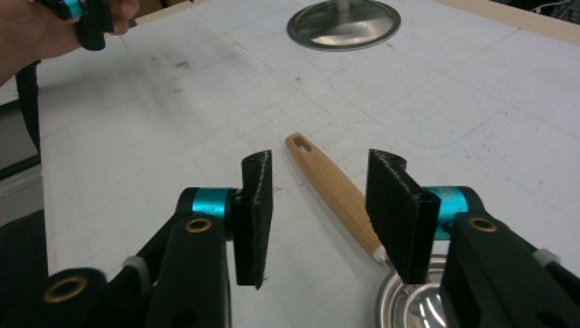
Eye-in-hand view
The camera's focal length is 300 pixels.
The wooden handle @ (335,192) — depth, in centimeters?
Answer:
It's 19.7 centimeters away.
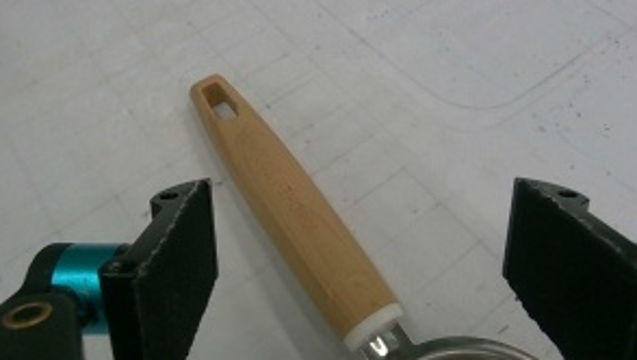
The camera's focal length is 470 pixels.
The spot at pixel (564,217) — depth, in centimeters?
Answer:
It's 8.3 centimeters away.
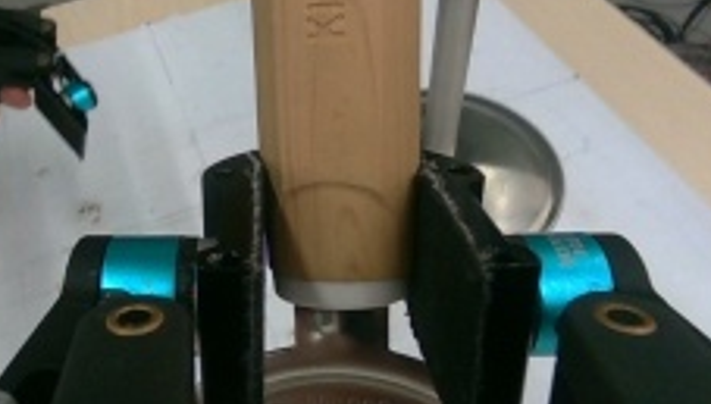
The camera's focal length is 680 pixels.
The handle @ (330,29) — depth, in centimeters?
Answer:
It's 9.1 centimeters away.
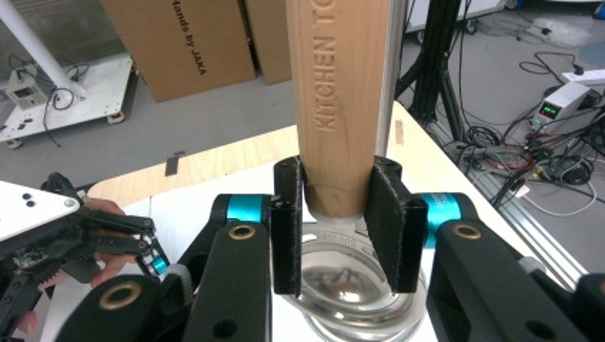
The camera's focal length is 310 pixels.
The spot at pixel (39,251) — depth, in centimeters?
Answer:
It's 25.7 centimeters away.
